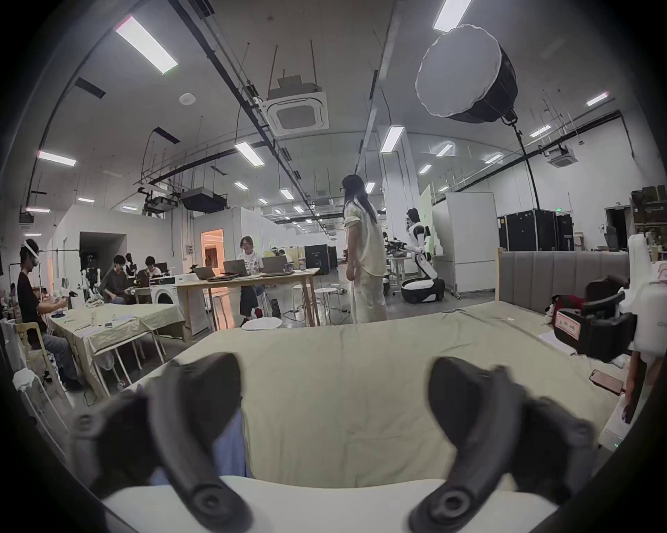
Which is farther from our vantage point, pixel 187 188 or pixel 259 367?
pixel 187 188

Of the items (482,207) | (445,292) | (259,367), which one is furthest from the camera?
(445,292)

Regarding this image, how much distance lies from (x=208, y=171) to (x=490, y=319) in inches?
335.44

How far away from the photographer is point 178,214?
5.803 meters

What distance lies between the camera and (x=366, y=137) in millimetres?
4748

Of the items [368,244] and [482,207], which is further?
[482,207]

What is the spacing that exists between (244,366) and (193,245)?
7.808 metres

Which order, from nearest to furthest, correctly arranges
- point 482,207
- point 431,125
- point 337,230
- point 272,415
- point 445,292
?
point 272,415, point 482,207, point 445,292, point 431,125, point 337,230

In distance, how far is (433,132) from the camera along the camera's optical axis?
5.452m

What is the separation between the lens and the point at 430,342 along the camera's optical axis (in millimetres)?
780

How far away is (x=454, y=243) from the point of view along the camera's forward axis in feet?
9.526

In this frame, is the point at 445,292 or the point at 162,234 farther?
the point at 162,234

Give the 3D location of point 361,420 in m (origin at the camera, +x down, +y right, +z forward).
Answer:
(0.392, 0.070, 0.404)

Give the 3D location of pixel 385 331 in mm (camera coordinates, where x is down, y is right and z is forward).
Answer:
(342, 270, 984)

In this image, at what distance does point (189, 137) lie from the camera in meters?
4.056

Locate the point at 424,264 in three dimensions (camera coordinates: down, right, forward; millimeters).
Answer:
(-46, 1485, 3033)

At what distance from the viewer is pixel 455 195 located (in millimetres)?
2808

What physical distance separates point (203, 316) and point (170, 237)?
5790 mm

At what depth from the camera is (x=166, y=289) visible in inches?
76.30

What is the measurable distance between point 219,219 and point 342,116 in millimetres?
5503

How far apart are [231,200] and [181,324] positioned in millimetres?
6815

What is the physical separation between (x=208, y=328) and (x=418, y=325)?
115.99 inches

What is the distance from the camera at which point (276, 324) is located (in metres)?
1.349
